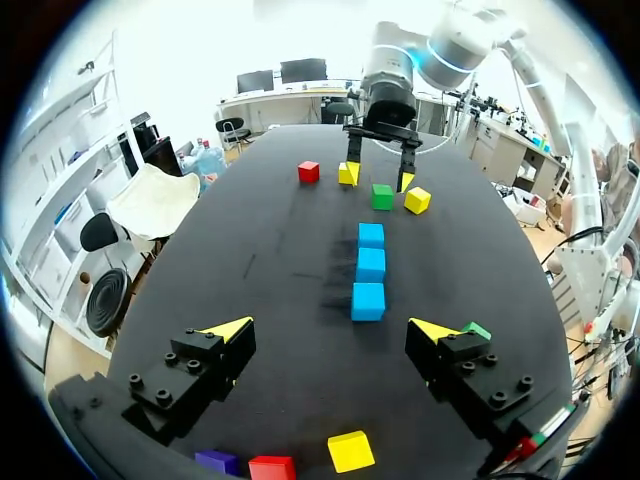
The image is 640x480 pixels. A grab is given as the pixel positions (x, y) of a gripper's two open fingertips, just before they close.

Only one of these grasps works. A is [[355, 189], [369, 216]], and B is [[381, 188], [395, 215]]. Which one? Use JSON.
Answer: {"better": "B", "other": "misses"}

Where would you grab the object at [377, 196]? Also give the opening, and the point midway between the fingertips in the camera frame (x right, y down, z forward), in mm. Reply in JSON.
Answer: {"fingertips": [[365, 200], [395, 201]], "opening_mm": 53, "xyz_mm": [85, -72, 340]}

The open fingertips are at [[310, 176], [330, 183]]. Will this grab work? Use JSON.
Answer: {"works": false, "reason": "finger_hits_object"}

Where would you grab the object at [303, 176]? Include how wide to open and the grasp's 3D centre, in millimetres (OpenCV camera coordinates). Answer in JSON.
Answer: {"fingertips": [[294, 177], [324, 174]], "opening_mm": 60, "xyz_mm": [-40, -134, 398]}

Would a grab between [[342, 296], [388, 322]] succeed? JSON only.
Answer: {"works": true}

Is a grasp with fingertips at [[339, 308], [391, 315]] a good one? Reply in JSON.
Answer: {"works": true}

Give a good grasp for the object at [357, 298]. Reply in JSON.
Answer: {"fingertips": [[340, 306], [389, 306]]}

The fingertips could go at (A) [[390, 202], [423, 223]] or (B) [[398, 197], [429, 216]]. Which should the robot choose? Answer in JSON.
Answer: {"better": "B", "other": "misses"}

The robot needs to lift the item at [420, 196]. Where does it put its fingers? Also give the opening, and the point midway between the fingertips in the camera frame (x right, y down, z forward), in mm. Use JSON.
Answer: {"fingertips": [[395, 199], [436, 211]], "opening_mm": 74, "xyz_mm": [147, -67, 334]}

